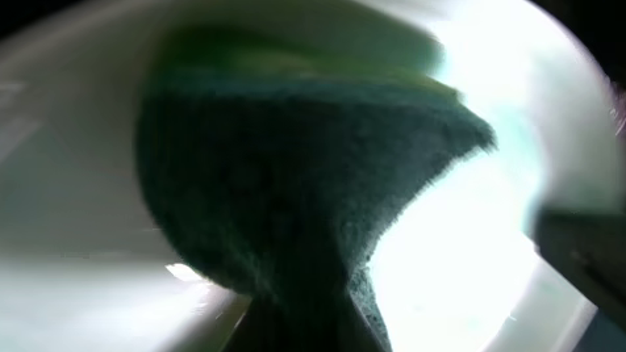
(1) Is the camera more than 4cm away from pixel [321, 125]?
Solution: Yes.
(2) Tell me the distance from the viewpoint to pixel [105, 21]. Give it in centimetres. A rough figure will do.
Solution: 7
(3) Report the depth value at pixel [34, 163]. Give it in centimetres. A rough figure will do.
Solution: 8
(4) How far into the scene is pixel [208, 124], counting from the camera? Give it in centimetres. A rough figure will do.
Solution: 9
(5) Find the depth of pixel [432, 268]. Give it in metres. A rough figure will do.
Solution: 0.14
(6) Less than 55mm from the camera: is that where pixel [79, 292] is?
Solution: No.
